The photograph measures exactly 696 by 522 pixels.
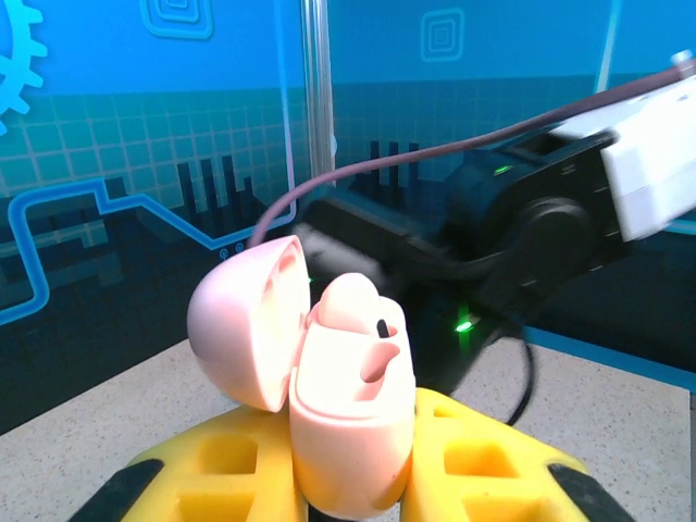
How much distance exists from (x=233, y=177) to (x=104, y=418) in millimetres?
426

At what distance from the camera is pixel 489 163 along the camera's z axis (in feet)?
0.708

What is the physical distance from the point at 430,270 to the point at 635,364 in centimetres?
61.6

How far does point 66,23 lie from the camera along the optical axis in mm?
519

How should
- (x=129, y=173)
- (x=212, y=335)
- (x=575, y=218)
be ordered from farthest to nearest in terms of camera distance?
1. (x=129, y=173)
2. (x=575, y=218)
3. (x=212, y=335)

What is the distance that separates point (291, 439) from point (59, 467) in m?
0.576

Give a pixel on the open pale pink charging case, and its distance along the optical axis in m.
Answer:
[348, 425], 0.058 m

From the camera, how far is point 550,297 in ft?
0.610

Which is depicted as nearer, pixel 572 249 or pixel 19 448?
pixel 572 249

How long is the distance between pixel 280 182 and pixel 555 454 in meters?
0.821

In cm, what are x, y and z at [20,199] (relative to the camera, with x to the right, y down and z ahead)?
(-40.1, -7.5, 51.3)

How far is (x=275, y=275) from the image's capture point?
75mm

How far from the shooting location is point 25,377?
1.809ft

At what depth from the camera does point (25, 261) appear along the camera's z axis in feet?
1.736

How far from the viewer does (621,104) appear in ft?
0.674

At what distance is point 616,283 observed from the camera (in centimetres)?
64.5

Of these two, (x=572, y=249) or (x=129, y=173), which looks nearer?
(x=572, y=249)

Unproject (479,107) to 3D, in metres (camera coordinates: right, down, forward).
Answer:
(0.214, -0.251, 0.689)
